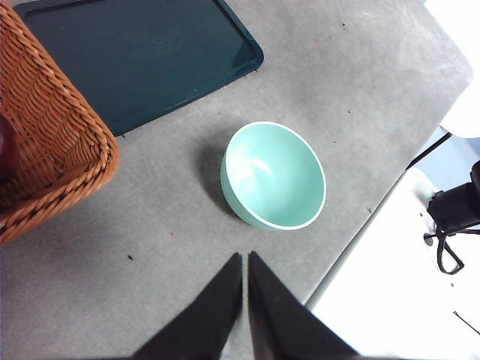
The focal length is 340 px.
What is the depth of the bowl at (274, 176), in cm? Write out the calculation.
Physical size: about 11.6 cm
Edges: (220, 175), (324, 175)
Apparent size = 324 - 220 = 104 px
Depth = focal length * physical size / apparent size = 340 * 11.6 / 104 = 37.9 cm
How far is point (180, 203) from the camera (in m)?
0.35
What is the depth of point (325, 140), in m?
0.49
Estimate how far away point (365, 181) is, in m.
0.49
